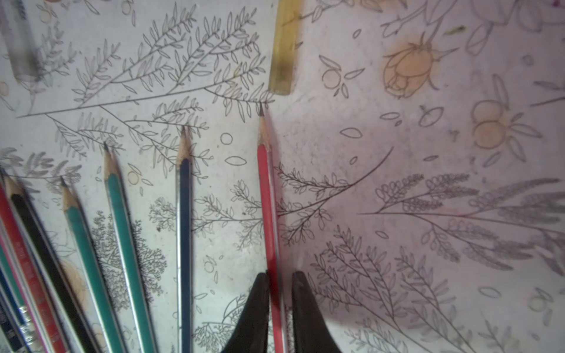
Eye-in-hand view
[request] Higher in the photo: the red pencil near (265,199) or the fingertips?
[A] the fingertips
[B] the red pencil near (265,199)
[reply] B
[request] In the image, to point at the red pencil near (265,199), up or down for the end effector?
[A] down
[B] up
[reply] B
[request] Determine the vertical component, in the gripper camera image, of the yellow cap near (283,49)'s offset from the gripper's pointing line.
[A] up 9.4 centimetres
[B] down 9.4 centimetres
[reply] A
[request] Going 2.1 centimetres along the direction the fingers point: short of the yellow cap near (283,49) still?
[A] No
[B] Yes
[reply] B
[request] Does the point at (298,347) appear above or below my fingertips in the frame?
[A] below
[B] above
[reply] A
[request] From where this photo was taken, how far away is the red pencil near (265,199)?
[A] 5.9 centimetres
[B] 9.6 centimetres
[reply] B
